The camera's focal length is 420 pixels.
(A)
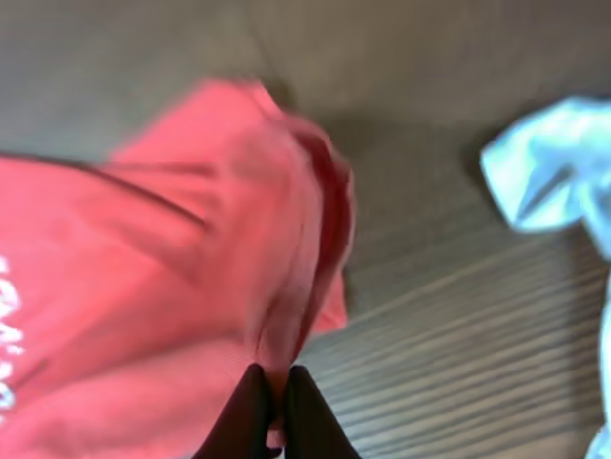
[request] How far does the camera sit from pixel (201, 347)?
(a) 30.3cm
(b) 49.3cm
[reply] (a) 30.3cm
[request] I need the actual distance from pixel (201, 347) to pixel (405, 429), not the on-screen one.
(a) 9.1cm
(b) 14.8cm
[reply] (b) 14.8cm
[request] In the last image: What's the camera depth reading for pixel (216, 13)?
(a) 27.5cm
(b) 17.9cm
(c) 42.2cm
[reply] (a) 27.5cm
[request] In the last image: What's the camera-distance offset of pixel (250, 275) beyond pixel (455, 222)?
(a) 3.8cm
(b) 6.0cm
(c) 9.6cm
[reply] (a) 3.8cm
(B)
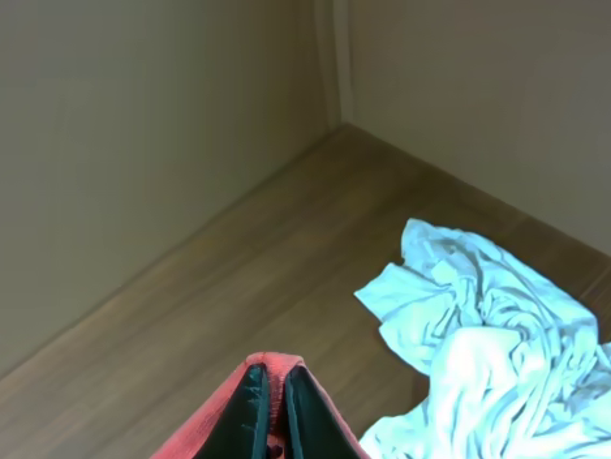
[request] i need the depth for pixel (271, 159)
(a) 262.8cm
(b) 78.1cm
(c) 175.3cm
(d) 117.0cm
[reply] (b) 78.1cm
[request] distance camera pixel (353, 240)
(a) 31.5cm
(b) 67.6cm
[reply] (b) 67.6cm
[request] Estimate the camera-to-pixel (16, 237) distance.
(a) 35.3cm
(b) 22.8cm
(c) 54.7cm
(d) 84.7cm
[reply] (c) 54.7cm
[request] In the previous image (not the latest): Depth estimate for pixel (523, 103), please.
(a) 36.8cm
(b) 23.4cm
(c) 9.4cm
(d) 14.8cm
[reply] (b) 23.4cm
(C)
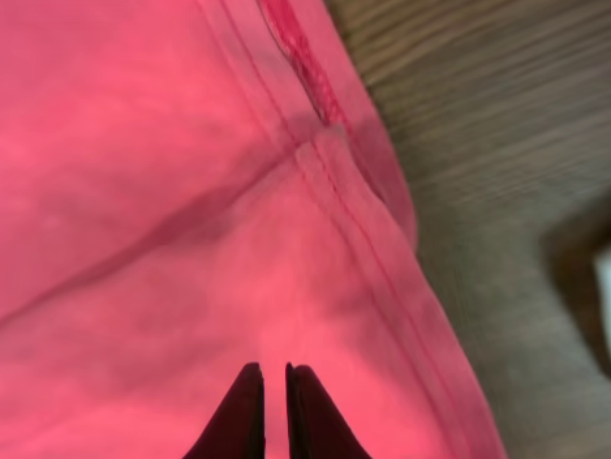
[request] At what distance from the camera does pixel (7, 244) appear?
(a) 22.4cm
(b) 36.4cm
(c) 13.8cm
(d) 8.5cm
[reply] (c) 13.8cm
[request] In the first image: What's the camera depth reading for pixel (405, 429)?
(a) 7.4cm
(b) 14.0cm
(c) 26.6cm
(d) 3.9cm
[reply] (c) 26.6cm
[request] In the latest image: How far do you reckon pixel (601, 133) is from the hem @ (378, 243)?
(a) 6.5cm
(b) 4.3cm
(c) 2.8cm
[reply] (a) 6.5cm
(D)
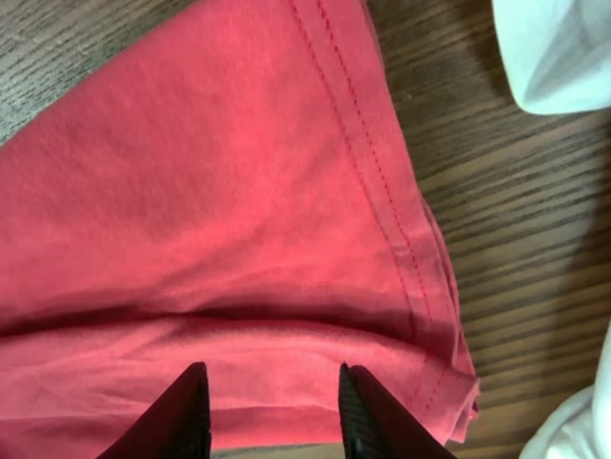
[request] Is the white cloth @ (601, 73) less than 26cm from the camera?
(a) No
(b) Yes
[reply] (b) Yes
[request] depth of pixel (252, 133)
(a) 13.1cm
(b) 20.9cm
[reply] (a) 13.1cm
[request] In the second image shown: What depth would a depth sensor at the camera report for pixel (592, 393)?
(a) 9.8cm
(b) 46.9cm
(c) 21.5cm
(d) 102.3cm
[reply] (b) 46.9cm
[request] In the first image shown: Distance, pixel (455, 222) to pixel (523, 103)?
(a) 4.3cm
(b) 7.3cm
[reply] (b) 7.3cm
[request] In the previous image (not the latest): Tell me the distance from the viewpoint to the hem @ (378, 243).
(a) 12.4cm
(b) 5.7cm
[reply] (a) 12.4cm
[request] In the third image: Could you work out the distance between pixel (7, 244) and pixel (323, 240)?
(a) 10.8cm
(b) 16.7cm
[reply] (a) 10.8cm
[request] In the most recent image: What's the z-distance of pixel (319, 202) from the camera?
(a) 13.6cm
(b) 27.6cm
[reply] (a) 13.6cm
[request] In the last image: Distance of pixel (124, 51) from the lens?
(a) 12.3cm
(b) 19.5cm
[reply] (a) 12.3cm
